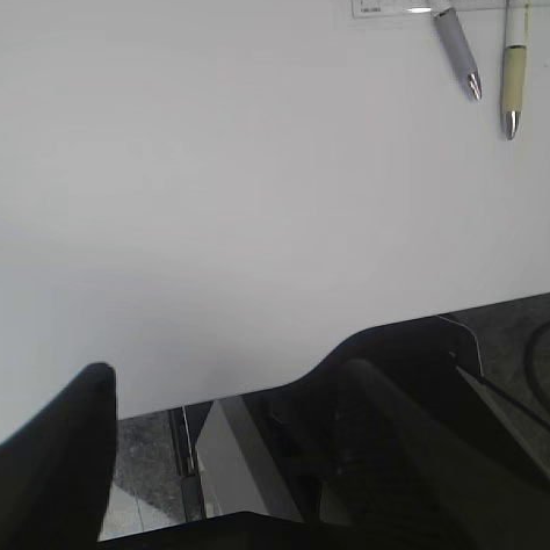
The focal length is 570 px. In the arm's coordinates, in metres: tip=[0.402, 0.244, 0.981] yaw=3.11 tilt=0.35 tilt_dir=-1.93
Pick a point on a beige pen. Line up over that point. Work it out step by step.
Beige pen: pixel (516, 11)
Spot straight below the gripper: (179, 294)
Error right in the image ≈ 0.201 m
Error up in the image ≈ 0.171 m
Image right, in the arm's axes = (cos(yaw), sin(yaw)) = (cos(3.11), sin(3.11)) = (-1.000, 0.032)
Image up, in the arm's axes = (-sin(yaw), cos(yaw)) = (-0.032, -1.000)
Move = error right · image right + error up · image up = 0.201 · (-1.000, 0.032) + 0.171 · (-0.032, -1.000) = (-0.206, -0.165) m
Goal = tip + move = (0.402, 0.244) + (-0.206, -0.165) = (0.196, 0.079) m
Distance to move = √((-0.206)² + (-0.165)²) = 0.264 m
Already lined up (within 0.02 m)? 0.264 ≥ 0.02, so no
